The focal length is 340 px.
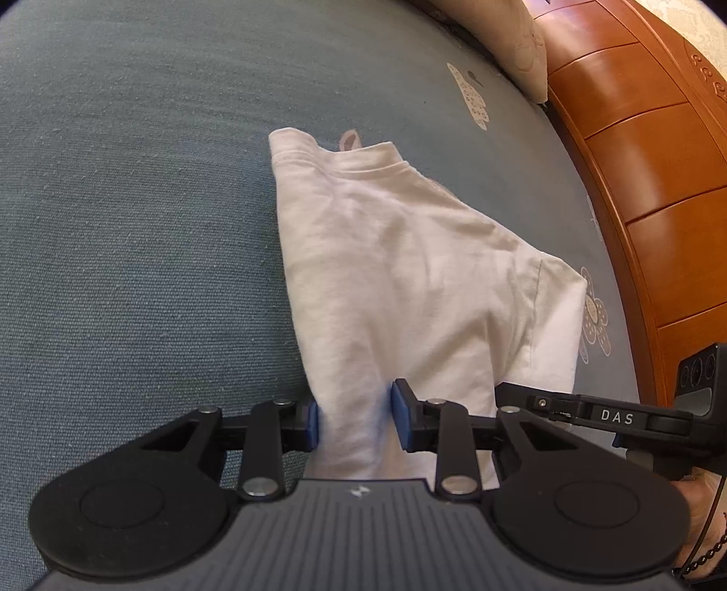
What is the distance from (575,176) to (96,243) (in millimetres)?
905

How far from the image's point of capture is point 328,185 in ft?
0.49

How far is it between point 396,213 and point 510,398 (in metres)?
0.14

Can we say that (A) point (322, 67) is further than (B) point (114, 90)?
Yes

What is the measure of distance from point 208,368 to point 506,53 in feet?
2.65

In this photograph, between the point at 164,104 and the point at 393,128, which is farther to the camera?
the point at 393,128

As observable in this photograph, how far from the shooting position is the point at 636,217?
598 millimetres

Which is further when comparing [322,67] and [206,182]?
[322,67]

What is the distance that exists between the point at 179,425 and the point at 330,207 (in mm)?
104

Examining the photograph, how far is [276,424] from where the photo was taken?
8.6cm

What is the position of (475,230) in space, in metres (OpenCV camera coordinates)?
(0.080, -0.052, 0.219)

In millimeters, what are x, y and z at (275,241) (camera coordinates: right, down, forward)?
(-42, -32, 162)

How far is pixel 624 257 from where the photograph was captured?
622mm

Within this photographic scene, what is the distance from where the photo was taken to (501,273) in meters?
0.22

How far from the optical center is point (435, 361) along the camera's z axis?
0.562 feet

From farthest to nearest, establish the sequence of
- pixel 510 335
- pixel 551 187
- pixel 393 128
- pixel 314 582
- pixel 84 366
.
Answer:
pixel 551 187 > pixel 393 128 > pixel 510 335 > pixel 84 366 > pixel 314 582

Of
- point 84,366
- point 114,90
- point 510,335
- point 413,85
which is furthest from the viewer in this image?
point 413,85

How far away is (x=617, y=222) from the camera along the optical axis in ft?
2.06

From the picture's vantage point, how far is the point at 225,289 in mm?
141

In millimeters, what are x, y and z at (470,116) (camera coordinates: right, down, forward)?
(136, -235, 356)

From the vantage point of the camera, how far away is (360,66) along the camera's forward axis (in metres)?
0.25

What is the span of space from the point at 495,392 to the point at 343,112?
0.22 m

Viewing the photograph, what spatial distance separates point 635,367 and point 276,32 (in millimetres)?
897
